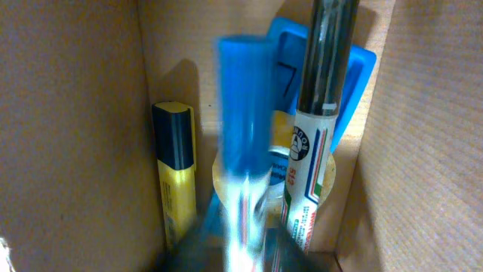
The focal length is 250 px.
Determine if the end effector, advanced 100 millimeters along its pointing direction, would still be short of the yellow highlighter near (x=173, y=115). True or false? Answer: False
Are you pointing at the yellow highlighter near (x=173, y=115) closely enough that the miss is under 27 millimeters? True or false? Answer: False
